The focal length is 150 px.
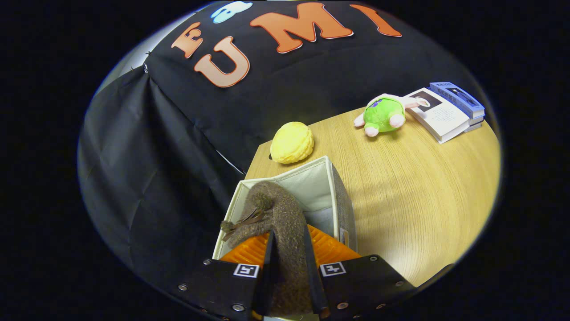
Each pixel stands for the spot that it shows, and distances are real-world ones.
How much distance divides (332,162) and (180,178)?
77.3 centimetres

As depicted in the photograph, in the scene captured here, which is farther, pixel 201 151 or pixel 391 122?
pixel 201 151

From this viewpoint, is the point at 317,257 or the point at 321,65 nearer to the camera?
the point at 317,257

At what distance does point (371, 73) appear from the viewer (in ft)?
1.436

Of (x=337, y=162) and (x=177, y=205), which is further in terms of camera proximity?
(x=177, y=205)

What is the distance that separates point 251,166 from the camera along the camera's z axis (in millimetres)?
699

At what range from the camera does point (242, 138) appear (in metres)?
0.869

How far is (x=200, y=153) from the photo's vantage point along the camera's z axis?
0.774m

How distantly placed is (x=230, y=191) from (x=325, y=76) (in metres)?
0.944

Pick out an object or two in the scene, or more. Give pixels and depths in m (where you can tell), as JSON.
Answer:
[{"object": "open storage box", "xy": [320, 181], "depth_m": 0.234}, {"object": "brown fuzzy shoe", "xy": [278, 214]}, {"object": "yellow round plush", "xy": [292, 142], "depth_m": 0.452}, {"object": "green plush toy", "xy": [382, 115], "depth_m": 0.311}, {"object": "wooden table", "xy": [423, 187]}]

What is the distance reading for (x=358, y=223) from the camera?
26.1 centimetres

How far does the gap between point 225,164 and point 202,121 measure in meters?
0.375

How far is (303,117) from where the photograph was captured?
70.3cm

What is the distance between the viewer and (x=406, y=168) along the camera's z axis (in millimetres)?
269

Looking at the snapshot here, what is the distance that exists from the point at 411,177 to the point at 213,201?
96.1 cm

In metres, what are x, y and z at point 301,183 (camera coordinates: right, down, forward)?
(0.021, 0.033, 0.244)

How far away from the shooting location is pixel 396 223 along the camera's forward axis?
20.9 cm

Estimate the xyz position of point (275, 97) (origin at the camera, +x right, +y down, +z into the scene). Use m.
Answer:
(-0.064, -0.384, 0.640)
